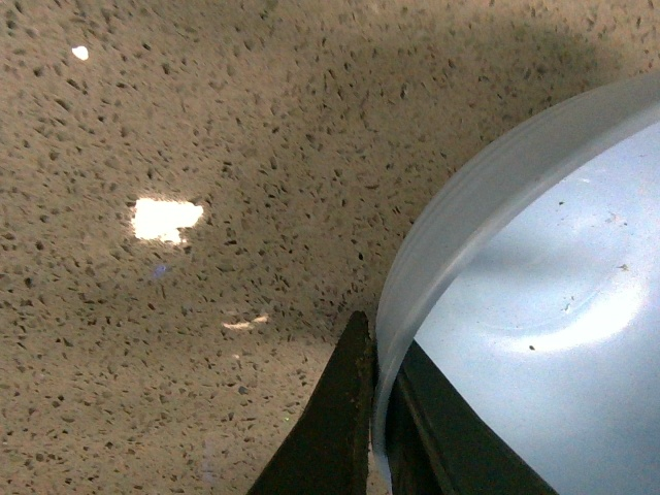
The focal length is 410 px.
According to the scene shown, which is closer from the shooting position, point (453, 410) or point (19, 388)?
point (453, 410)

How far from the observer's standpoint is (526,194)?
60 millimetres

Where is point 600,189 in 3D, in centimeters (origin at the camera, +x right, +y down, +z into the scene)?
(8.0, -1.9, 12.0)

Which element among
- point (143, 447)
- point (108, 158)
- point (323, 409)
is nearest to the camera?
point (323, 409)

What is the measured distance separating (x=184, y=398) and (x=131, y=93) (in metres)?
0.09

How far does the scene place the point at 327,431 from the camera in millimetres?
63

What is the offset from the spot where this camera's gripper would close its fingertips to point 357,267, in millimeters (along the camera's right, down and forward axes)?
(-1, -14, 31)

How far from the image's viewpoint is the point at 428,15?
0.12 metres

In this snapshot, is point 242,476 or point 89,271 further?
point 242,476

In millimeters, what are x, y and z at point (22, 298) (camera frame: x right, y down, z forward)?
(-87, 13, 115)

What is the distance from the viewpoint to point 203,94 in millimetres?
110

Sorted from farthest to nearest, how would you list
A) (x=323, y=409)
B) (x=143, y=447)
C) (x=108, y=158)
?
(x=143, y=447)
(x=108, y=158)
(x=323, y=409)

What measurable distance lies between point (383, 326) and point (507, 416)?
0.08 m

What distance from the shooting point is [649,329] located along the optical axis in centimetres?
13.6

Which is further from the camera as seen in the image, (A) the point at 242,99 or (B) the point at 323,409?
(A) the point at 242,99

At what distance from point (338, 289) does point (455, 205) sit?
6.2cm

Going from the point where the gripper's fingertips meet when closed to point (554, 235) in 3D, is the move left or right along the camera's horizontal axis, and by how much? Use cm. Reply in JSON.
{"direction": "right", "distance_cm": 6.1}

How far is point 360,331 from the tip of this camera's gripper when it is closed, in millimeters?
14

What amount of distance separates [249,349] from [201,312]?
0.02 meters

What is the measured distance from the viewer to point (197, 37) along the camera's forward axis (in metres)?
0.11

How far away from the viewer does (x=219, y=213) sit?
119 millimetres

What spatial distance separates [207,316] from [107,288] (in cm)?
2.9

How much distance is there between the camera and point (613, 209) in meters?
0.12

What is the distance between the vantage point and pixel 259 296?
5.05 inches

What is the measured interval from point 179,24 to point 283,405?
4.67 inches

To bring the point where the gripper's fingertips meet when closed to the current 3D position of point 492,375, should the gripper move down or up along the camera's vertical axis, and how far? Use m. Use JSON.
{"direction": "down", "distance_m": 0.022}

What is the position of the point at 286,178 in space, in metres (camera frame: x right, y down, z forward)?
(-0.013, -0.022, 0.121)
